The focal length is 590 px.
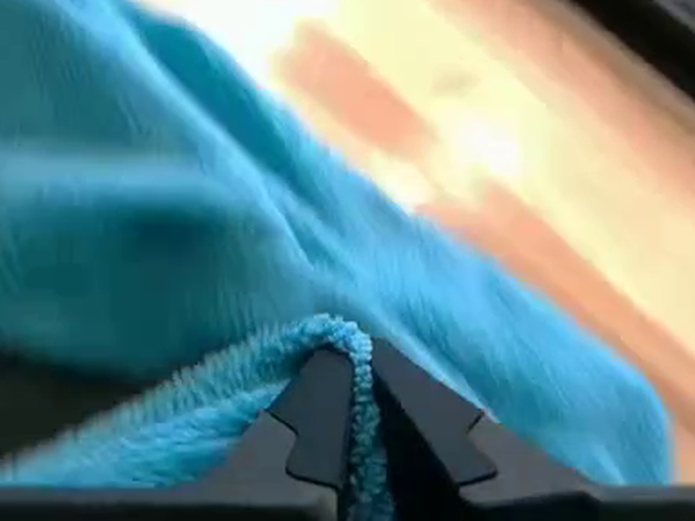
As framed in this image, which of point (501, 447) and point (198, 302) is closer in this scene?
point (501, 447)

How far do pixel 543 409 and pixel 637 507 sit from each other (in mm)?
104

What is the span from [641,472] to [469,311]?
52 millimetres

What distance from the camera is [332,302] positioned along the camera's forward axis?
13.1 centimetres

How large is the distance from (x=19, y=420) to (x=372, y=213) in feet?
0.306

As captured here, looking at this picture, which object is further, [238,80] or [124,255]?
[238,80]

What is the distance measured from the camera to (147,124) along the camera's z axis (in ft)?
0.448

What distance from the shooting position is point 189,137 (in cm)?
13.8

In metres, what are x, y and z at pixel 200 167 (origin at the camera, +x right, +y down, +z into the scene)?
(-0.034, -0.021, 0.135)

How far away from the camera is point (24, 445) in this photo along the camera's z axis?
0.110 meters

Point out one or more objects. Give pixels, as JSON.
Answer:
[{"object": "cloth", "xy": [342, 336]}]

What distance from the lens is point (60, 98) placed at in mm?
134

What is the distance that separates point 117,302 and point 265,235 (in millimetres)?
35

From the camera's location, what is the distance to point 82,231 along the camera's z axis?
4.74 inches

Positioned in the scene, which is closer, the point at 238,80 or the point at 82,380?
the point at 82,380

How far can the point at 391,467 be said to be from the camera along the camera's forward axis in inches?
3.16

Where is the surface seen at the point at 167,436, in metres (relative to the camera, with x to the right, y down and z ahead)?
(-0.031, 0.030, 0.098)

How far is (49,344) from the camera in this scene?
0.117m
